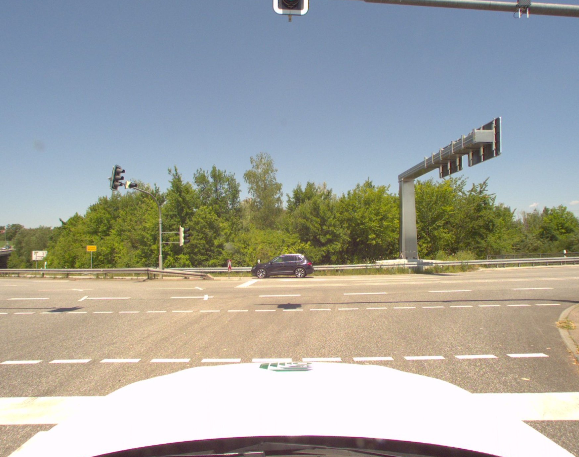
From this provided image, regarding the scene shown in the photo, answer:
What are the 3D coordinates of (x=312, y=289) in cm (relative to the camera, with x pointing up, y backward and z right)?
(-242, -1292, 93)

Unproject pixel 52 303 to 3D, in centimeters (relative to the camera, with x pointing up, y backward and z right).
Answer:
(-237, -996, -756)

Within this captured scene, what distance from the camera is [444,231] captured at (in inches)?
1201

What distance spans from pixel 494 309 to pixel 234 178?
32.0 m

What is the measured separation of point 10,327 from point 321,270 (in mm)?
20417

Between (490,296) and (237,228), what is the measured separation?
25095 mm

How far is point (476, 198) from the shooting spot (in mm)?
31831

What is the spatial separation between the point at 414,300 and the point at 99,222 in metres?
40.7

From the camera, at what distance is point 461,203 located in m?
30.4

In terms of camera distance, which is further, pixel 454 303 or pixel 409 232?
pixel 409 232

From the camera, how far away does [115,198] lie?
4212 centimetres

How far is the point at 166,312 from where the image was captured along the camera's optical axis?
7.86 metres

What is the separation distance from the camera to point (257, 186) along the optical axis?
3832 centimetres

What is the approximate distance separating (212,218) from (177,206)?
15.2 feet

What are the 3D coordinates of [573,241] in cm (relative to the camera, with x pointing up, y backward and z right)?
(-299, -7632, 6610)

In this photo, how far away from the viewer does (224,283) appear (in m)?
17.2

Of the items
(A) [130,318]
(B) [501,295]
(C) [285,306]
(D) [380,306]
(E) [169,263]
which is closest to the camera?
(A) [130,318]

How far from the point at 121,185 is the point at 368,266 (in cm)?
1750

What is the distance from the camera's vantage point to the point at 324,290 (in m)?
12.4

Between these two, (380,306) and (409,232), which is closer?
(380,306)

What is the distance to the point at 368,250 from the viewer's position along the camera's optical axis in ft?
102

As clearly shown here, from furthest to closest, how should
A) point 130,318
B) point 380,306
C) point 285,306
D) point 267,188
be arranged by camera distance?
point 267,188 → point 285,306 → point 380,306 → point 130,318

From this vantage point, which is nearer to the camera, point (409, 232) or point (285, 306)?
point (285, 306)
